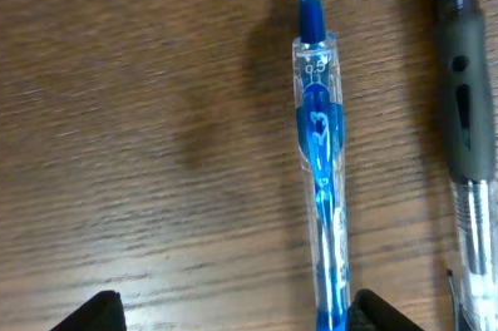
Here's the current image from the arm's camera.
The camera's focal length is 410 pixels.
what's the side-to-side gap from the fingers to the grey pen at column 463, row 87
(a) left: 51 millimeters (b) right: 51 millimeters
b
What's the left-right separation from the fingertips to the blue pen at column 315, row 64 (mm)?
right: 17 millimeters
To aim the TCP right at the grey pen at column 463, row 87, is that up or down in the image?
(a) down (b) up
b
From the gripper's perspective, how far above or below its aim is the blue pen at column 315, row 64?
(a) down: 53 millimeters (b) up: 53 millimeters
b
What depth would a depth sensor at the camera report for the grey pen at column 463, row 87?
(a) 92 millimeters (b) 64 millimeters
a
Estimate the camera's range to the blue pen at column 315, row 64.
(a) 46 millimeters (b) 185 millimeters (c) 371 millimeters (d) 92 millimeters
d
